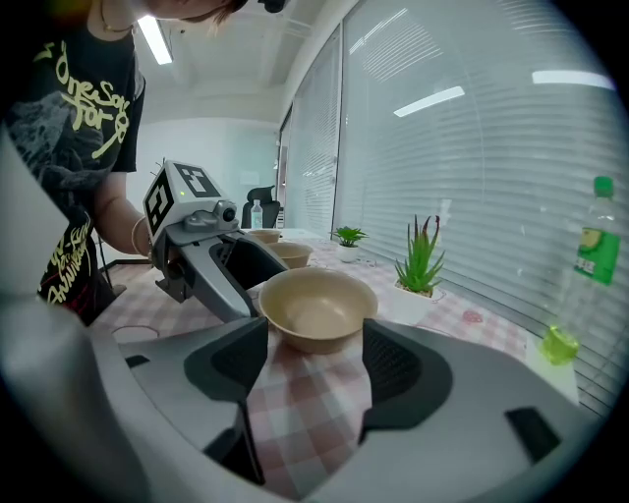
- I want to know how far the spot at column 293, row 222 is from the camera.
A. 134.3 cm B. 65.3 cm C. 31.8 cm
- A. 134.3 cm
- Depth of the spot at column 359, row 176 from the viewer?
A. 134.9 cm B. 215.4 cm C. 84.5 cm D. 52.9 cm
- D. 52.9 cm
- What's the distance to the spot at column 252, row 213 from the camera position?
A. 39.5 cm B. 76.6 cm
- B. 76.6 cm
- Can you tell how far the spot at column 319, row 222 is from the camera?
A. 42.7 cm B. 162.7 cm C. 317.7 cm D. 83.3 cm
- D. 83.3 cm
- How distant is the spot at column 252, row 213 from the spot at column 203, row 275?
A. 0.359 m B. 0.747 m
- B. 0.747 m
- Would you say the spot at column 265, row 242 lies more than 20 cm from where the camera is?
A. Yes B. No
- A. Yes
